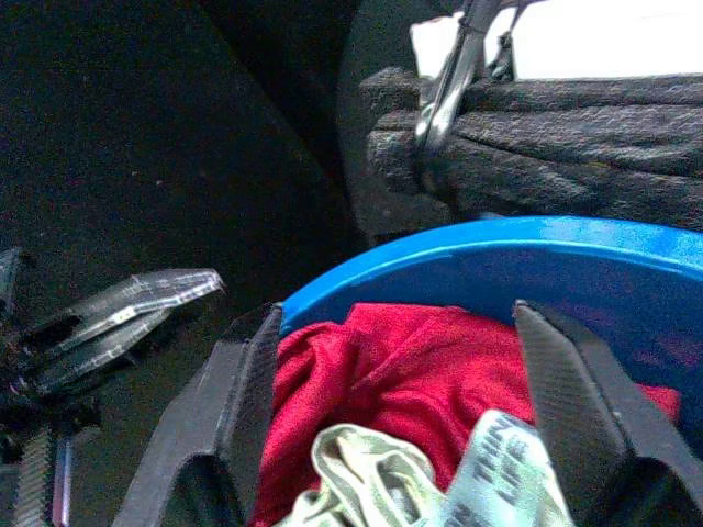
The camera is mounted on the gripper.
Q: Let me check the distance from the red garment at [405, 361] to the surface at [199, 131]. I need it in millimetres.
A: approx. 278 mm
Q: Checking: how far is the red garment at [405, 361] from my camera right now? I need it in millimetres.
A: approx. 191 mm
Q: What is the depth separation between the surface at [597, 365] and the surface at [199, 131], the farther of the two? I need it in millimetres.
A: approx. 293 mm
